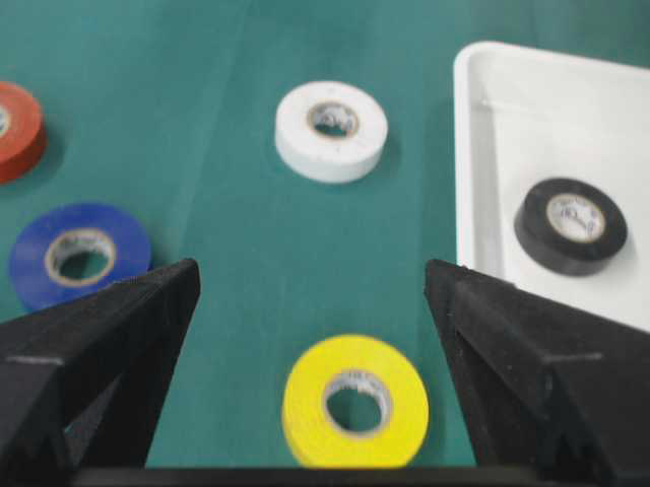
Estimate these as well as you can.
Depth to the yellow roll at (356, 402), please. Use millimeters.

around 344 mm

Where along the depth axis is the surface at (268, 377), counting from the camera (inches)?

around 13.6 in

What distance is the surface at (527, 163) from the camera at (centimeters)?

around 45.8 cm

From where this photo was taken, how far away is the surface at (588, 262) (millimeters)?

around 387 mm

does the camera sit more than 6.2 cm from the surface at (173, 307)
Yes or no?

yes

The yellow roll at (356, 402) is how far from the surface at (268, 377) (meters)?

around 0.048 m

